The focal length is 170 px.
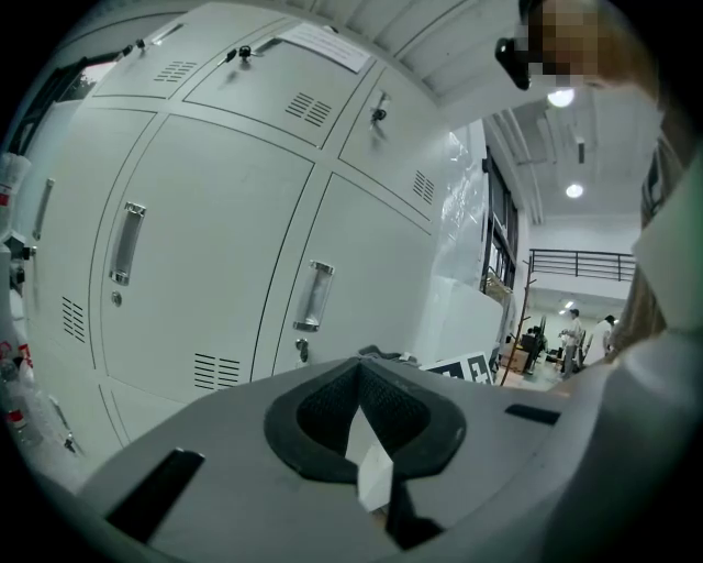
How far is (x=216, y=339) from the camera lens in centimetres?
18.1

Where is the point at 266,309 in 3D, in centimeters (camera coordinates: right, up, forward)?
(-12.1, -4.1, 21.3)

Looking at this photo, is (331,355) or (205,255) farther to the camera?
(331,355)

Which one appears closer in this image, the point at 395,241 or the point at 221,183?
the point at 221,183

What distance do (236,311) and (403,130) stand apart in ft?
1.624

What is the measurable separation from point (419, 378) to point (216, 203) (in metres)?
0.276

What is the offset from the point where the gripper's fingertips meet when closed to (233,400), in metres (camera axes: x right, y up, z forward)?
(-0.060, 0.001, -0.057)

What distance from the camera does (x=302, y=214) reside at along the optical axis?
22.5cm

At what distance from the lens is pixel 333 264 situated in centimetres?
25.5

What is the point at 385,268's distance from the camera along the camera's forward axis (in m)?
0.306

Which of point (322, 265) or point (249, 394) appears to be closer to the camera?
point (249, 394)

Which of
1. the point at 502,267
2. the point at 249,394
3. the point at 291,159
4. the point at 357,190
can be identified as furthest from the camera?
the point at 502,267

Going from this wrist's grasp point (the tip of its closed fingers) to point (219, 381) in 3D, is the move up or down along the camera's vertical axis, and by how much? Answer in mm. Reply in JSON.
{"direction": "down", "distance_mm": 95}

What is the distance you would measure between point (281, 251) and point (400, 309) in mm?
251

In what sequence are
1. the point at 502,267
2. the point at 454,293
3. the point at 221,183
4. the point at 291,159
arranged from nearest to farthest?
the point at 221,183 → the point at 291,159 → the point at 454,293 → the point at 502,267

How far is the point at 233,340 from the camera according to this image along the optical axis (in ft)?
0.631

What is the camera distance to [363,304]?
0.290 meters

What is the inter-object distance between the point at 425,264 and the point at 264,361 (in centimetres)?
36.9

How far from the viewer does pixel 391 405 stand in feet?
0.239

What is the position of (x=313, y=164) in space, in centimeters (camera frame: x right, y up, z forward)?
(-6.2, 17.9, 22.2)

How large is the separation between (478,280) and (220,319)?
6.735ft

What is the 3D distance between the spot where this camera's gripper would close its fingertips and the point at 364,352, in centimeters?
20.6

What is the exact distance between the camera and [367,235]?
281mm

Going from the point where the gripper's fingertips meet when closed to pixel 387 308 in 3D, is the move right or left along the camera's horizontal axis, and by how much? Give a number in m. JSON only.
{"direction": "right", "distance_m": 0.057}

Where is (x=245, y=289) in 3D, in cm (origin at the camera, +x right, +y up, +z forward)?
(-14.4, -1.3, 19.7)

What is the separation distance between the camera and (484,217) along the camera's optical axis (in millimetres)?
1550

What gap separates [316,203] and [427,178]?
0.973 ft
